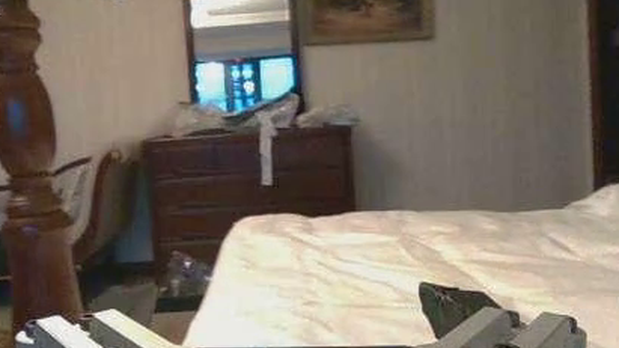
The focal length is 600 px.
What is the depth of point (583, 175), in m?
3.79
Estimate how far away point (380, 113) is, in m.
3.80
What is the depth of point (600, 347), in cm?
76.3
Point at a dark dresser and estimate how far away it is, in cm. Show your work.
Location: (205, 186)
Opposite edges: (151, 207), (353, 184)
Apparent size = √((353 − 151)² + (207 − 184)²) = 203 px
Actual size ≈ 114.5 cm
Distance = focal length × actual size / apparent size = 600 × 114.5 / 203 = 338.4 cm
